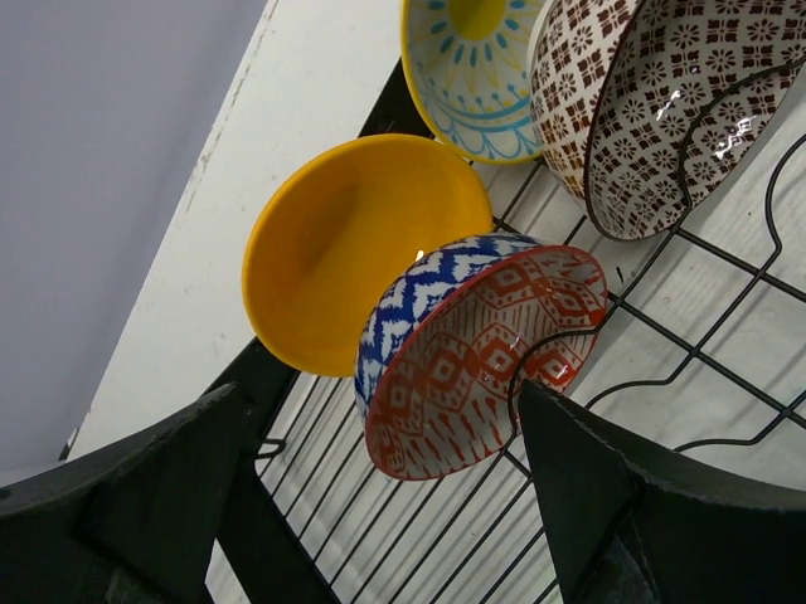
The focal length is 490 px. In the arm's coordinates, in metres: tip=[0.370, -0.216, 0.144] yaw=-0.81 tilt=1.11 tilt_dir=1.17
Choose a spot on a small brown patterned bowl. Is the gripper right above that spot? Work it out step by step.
Small brown patterned bowl: at (613, 137)
Where the gripper would land: (547, 379)
Error right in the image ≈ 0.046 m
Error up in the image ≈ 0.104 m
Image right, in the arm's axes = (cos(yaw), sin(yaw)) = (cos(-0.81), sin(-0.81)) = (0.689, -0.724)
Image up, in the arm's axes = (-sin(yaw), cos(yaw)) = (0.724, 0.689)
Move = error right × image right + error up × image up = 0.046 × (0.689, -0.724) + 0.104 × (0.724, 0.689) = (0.107, 0.038) m
Target = tip + move = (0.370, -0.216) + (0.107, 0.038) = (0.477, -0.178) m
Distance to move = √(0.107² + 0.038²) = 0.114 m
Lined up (within 0.02 m)? 0.114 ≥ 0.02, so no
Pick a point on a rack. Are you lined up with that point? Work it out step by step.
Rack: at (695, 365)
Where the gripper would land: (547, 379)
Error right in the image ≈ 0.068 m
Error up in the image ≈ 0.007 m
Image right, in the arm's axes = (cos(yaw), sin(yaw)) = (cos(-0.81), sin(-0.81)) = (0.689, -0.724)
Image up, in the arm's axes = (-sin(yaw), cos(yaw)) = (0.724, 0.689)
Move = error right × image right + error up × image up = 0.068 × (0.689, -0.724) + 0.007 × (0.724, 0.689) = (0.052, -0.044) m
Target = tip + move = (0.370, -0.216) + (0.052, -0.044) = (0.422, -0.260) m
Distance to move = √(0.052² + (-0.044)²) = 0.068 m
Lined up (within 0.02 m)? 0.068 ≥ 0.02, so no
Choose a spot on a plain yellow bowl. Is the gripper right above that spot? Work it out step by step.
Plain yellow bowl: at (379, 200)
Where the gripper would land: (547, 379)
Error right in the image ≈ -0.046 m
Error up in the image ≈ 0.081 m
Image right, in the arm's axes = (cos(yaw), sin(yaw)) = (cos(-0.81), sin(-0.81)) = (0.689, -0.724)
Image up, in the arm's axes = (-sin(yaw), cos(yaw)) = (0.724, 0.689)
Move = error right × image right + error up × image up = -0.046 × (0.689, -0.724) + 0.081 × (0.724, 0.689) = (0.027, 0.089) m
Target = tip + move = (0.370, -0.216) + (0.027, 0.089) = (0.397, -0.127) m
Distance to move = √(0.027² + 0.089²) = 0.093 m
Lined up (within 0.02 m)? 0.093 ≥ 0.02, so no
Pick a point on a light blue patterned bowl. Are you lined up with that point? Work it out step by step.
Light blue patterned bowl: at (462, 47)
Where the gripper would land: (547, 379)
Error right in the image ≈ -0.014 m
Error up in the image ≈ 0.157 m
Image right, in the arm's axes = (cos(yaw), sin(yaw)) = (cos(-0.81), sin(-0.81)) = (0.689, -0.724)
Image up, in the arm's axes = (-sin(yaw), cos(yaw)) = (0.724, 0.689)
Move = error right × image right + error up × image up = -0.014 × (0.689, -0.724) + 0.157 × (0.724, 0.689) = (0.104, 0.118) m
Target = tip + move = (0.370, -0.216) + (0.104, 0.118) = (0.474, -0.098) m
Distance to move = √(0.104² + 0.118²) = 0.157 m
Lined up (within 0.02 m)? 0.157 ≥ 0.02, so no
